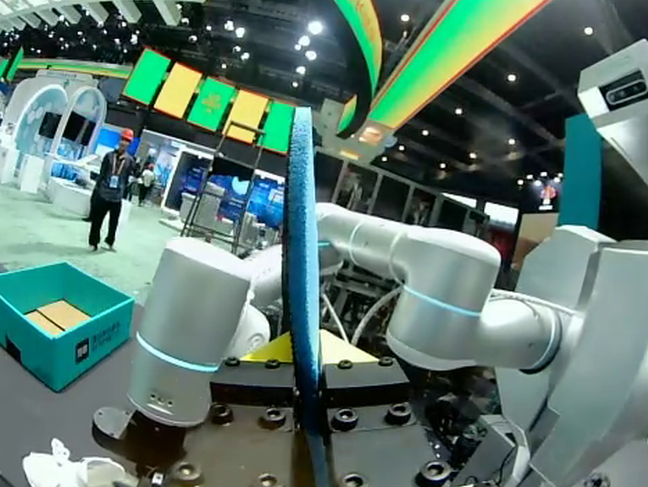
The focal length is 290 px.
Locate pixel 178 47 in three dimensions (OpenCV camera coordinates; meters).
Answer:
(-3.653, -4.802, 5.450)

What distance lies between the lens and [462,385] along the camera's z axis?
246.4 centimetres

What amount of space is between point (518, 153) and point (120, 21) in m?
10.321

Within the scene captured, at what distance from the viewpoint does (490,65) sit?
392.0 centimetres

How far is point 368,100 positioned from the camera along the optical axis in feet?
18.230

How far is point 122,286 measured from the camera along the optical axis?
2.703 meters

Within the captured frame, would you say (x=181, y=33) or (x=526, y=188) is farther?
(x=526, y=188)

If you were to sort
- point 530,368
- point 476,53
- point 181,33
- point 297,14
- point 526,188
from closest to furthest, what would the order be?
point 530,368 < point 476,53 < point 297,14 < point 181,33 < point 526,188

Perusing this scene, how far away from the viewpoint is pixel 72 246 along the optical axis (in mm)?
2891

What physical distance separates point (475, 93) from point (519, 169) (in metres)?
2.603

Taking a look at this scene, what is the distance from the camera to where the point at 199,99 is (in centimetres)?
597.1

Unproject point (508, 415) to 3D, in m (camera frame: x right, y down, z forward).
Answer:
(0.340, 0.327, 0.397)

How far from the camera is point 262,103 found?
6.244 metres

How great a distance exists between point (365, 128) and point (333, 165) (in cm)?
489.6

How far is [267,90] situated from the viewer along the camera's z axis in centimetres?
639.4

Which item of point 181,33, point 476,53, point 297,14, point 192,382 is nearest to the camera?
point 192,382

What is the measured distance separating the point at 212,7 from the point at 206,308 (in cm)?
655.4

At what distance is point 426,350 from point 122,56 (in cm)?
893.6

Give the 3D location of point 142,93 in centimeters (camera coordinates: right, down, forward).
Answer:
(-434.9, -349.1, 534.2)

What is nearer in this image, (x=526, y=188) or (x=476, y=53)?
(x=476, y=53)

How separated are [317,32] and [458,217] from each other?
4.437 m

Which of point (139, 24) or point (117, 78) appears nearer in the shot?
point (139, 24)

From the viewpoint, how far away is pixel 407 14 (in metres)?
3.685
